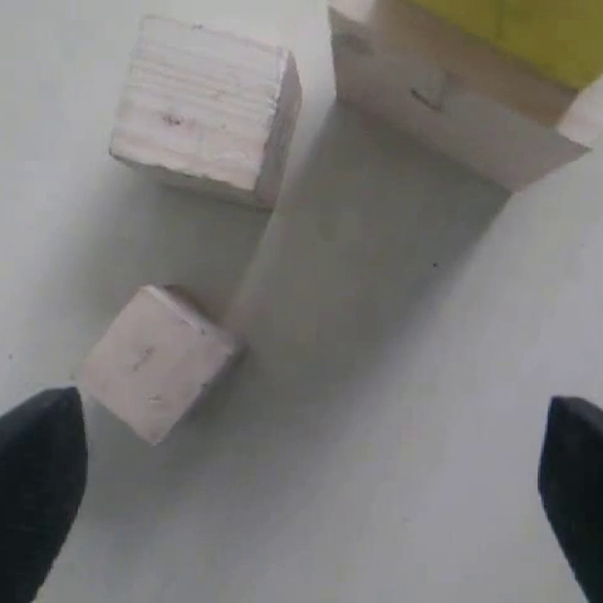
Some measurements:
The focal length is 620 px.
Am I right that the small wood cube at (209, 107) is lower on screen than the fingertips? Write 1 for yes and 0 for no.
0
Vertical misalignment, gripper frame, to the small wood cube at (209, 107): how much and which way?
up by 52 millimetres
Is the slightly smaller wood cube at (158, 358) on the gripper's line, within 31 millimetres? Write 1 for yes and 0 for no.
0
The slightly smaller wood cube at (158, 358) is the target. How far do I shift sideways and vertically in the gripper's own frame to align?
left by 54 millimetres and down by 28 millimetres
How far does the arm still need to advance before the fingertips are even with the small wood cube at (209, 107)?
approx. 105 millimetres
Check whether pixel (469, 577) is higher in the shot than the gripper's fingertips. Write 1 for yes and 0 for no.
0
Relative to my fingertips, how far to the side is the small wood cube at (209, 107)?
left by 36 millimetres
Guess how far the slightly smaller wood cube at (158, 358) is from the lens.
approx. 208 millimetres
